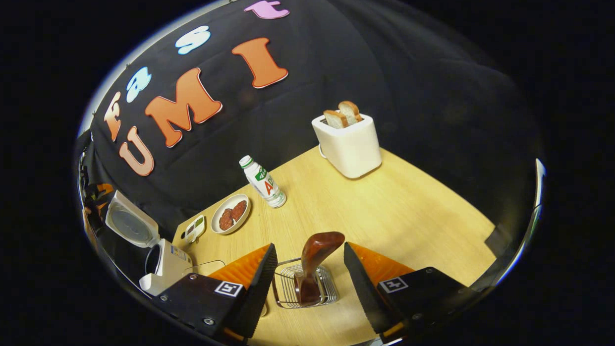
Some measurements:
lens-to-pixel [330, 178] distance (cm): 48.0
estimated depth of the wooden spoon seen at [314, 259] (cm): 12.0
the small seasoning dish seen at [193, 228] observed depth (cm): 58.2
